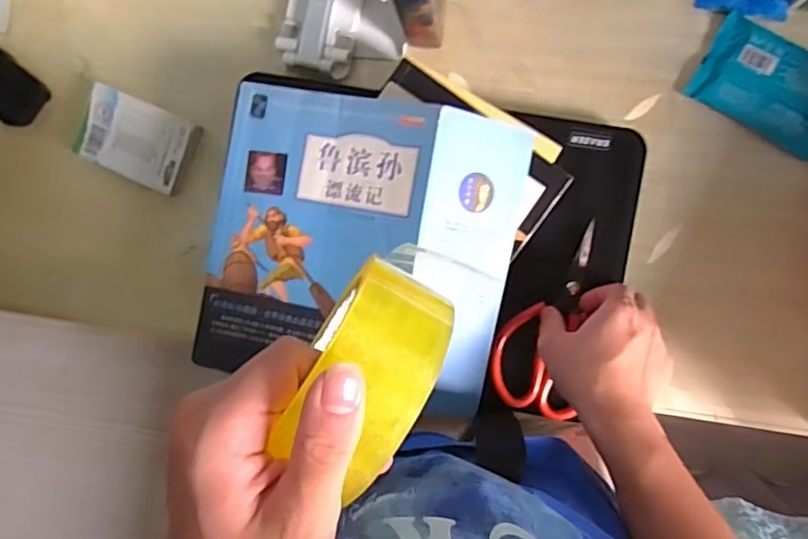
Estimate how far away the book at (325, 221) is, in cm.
45.1
